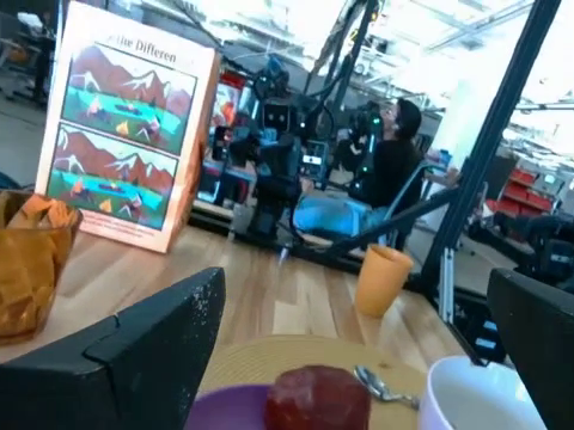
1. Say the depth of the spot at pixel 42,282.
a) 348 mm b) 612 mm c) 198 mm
a) 348 mm
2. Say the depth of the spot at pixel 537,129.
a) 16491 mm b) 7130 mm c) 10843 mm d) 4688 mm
d) 4688 mm
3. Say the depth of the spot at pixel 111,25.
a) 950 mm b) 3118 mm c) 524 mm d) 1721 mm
c) 524 mm
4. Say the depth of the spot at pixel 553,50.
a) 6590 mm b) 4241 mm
b) 4241 mm
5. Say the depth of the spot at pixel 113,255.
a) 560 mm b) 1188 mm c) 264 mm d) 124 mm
a) 560 mm
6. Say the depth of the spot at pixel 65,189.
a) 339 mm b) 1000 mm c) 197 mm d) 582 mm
d) 582 mm
